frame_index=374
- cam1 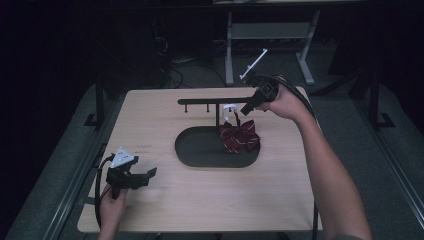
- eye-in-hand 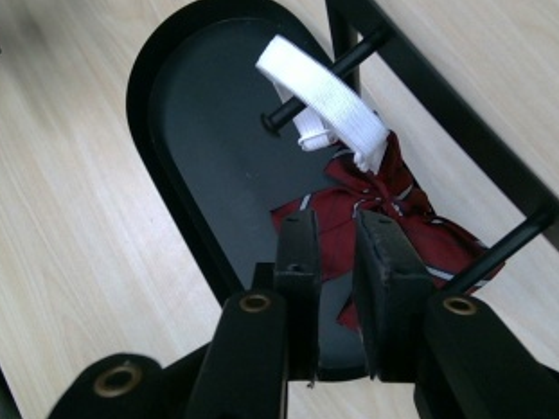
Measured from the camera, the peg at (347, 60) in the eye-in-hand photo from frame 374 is 11.2cm away.
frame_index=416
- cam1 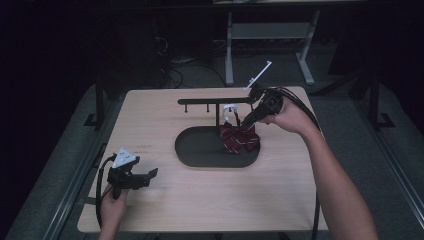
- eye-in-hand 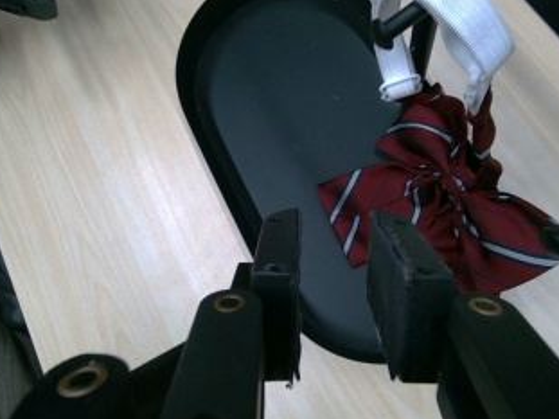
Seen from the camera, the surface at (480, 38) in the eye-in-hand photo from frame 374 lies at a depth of 28.6cm.
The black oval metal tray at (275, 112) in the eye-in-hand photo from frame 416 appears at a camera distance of 30.1cm.
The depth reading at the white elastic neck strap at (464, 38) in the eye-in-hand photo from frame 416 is 9.7cm.
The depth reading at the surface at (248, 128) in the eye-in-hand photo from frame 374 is 30.9cm.
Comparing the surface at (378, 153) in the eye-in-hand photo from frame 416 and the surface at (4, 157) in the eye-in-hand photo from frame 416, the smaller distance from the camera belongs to the surface at (378, 153) in the eye-in-hand photo from frame 416.
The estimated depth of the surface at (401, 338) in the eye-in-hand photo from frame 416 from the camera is 7.3cm.
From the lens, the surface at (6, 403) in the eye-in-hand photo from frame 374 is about 39.8cm away.
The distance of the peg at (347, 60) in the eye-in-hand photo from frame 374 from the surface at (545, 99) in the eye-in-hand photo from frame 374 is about 23.6cm.
